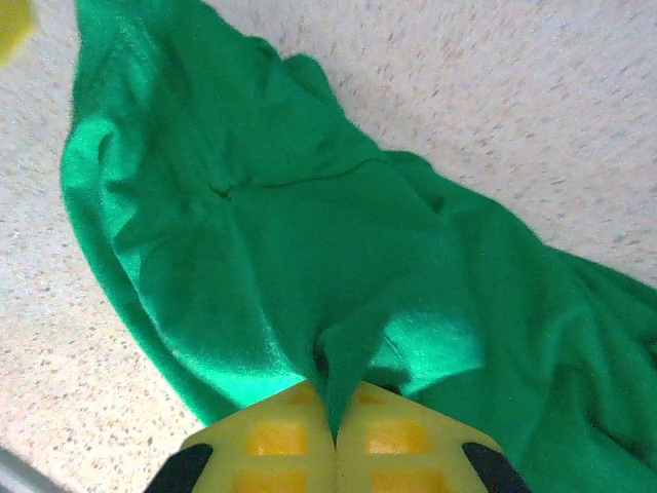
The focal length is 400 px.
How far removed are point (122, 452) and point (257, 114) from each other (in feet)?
0.810

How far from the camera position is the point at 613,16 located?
24.5 cm

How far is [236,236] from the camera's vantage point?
203 mm

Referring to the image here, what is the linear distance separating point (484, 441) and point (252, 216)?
0.164 meters

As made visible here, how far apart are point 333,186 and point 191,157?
0.082 metres

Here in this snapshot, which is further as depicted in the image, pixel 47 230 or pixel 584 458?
pixel 47 230

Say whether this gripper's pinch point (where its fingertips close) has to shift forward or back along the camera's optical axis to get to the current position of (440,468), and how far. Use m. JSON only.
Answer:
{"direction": "back", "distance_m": 0.035}

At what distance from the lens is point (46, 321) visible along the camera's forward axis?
29.4 cm

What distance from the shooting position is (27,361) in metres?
0.294

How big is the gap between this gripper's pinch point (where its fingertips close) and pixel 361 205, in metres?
0.124

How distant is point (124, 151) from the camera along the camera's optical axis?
8.85 inches

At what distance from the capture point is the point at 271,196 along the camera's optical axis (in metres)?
0.212

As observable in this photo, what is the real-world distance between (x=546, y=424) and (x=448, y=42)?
236mm

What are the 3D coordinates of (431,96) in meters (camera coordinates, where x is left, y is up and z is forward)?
(-0.066, 0.100, 0.260)

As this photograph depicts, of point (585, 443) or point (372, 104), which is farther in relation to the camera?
point (372, 104)

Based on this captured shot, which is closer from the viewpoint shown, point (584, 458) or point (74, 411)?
point (584, 458)

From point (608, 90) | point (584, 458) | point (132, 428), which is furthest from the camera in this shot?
point (132, 428)

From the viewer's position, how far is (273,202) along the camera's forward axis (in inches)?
8.23

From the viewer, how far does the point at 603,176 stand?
0.241 meters

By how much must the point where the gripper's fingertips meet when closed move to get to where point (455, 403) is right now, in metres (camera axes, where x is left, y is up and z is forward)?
(-0.063, -0.044, 0.113)

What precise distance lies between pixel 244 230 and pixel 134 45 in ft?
0.451

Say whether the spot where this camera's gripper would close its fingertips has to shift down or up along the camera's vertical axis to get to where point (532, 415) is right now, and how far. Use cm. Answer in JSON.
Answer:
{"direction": "down", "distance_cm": 5.2}

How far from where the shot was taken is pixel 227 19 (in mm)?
285

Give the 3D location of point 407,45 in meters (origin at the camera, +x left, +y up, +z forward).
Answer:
(-0.051, 0.135, 0.264)

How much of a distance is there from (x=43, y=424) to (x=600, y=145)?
0.421 meters

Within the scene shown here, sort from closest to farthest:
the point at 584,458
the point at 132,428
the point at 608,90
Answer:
the point at 584,458, the point at 608,90, the point at 132,428

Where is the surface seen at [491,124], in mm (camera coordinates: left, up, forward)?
(-102, 80, 253)
